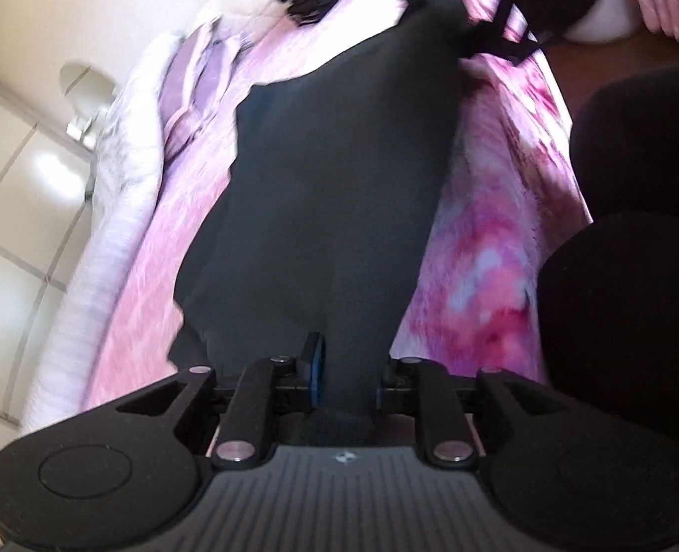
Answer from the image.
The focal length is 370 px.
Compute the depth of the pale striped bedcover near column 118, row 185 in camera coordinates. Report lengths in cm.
About 93.1cm.
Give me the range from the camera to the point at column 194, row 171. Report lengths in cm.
About 74.3cm.
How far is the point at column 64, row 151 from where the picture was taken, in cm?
About 180.1cm.
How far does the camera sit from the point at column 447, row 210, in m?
About 0.185m.
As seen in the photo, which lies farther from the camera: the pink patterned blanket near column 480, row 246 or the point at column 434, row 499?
The pink patterned blanket near column 480, row 246.
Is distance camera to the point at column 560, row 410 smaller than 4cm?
Nope.
